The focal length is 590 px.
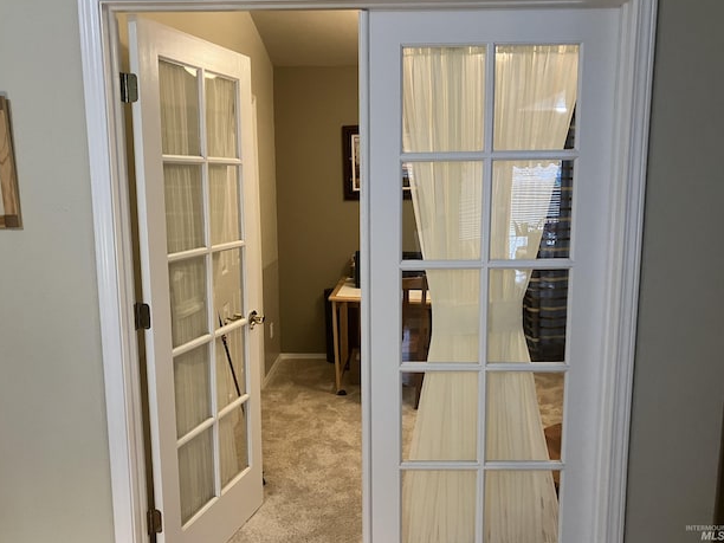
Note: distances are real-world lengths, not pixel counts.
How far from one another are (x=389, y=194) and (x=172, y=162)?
0.83m

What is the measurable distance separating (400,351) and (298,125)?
320 cm

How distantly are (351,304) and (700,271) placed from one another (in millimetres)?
2792

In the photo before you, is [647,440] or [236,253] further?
[236,253]

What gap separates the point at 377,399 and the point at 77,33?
1.47 meters

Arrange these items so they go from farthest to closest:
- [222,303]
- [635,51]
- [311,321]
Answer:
[311,321]
[222,303]
[635,51]

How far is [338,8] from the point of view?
1.77 metres

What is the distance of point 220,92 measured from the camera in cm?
240

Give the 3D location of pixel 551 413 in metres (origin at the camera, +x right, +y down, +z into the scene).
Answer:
(0.63, 0.47, 1.97)

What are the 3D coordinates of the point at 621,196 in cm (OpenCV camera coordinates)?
(78, -22, 176)

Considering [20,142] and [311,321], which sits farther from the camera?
[311,321]

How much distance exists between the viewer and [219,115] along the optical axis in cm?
239

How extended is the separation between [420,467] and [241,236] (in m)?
1.23

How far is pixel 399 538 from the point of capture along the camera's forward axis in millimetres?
2049

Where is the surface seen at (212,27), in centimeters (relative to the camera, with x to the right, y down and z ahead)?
(-75, -121, 295)

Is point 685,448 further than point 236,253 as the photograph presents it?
No

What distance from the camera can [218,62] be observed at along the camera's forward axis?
7.66ft

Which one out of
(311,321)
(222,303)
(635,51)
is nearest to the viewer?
(635,51)

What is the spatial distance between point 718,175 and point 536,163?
0.52 m

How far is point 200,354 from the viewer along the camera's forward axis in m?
2.33

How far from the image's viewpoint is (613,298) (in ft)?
5.98

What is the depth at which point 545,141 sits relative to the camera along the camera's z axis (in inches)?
72.1

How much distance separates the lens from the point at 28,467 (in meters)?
1.98
